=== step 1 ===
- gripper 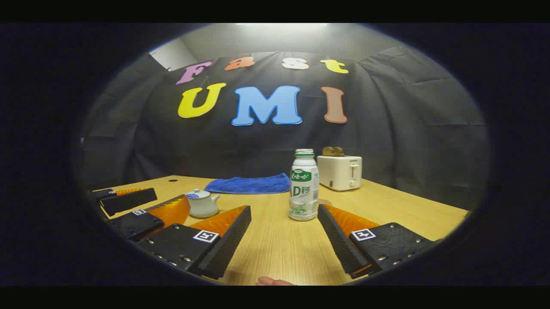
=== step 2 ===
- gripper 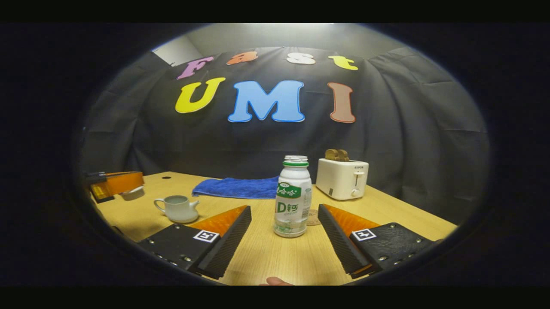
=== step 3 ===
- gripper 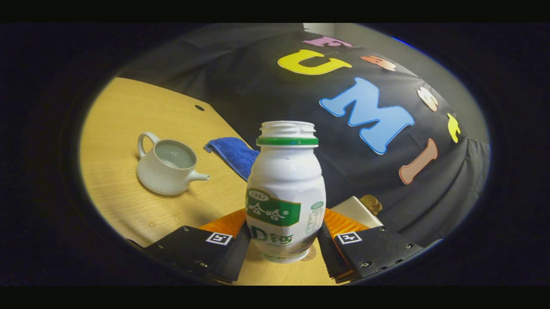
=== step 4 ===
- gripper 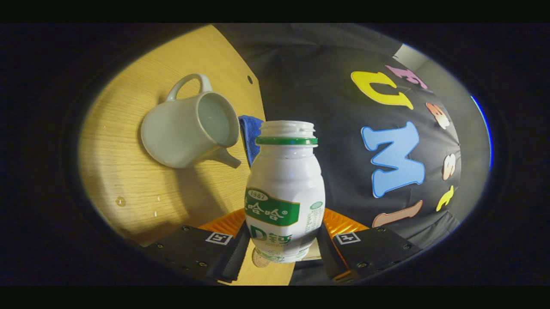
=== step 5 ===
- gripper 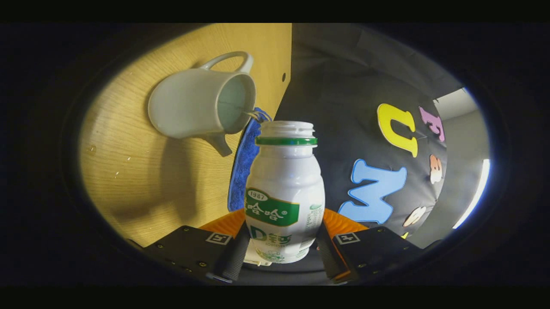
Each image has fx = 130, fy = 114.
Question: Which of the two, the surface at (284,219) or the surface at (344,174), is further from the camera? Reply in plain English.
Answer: Given the surface at (284,219) and the surface at (344,174), the farther one from the lens is the surface at (344,174).

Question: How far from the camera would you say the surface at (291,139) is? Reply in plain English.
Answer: From where the picture was taken, the surface at (291,139) is about 0.08 m away.

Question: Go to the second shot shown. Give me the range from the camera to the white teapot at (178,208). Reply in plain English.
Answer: By my estimate, the white teapot at (178,208) is 0.20 m from the camera.

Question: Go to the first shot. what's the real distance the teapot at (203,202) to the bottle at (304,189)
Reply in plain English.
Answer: Taking depth into account, the teapot at (203,202) and the bottle at (304,189) are 0.23 m apart.

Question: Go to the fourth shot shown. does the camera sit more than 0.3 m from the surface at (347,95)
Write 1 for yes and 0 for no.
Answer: 1

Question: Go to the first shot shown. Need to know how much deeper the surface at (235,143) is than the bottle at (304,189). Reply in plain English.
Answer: The offset in depth of the surface at (235,143) relative to the bottle at (304,189) is 0.41 m.

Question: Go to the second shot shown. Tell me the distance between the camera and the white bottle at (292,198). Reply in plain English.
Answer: The white bottle at (292,198) is at a depth of 0.20 m.

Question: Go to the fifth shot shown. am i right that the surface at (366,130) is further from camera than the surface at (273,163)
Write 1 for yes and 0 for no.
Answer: 1

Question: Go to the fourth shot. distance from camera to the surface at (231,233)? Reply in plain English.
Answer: The estimated depth of the surface at (231,233) from the camera is 0.08 m.

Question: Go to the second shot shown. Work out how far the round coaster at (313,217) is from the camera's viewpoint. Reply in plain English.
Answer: The estimated depth of the round coaster at (313,217) from the camera is 0.30 m.

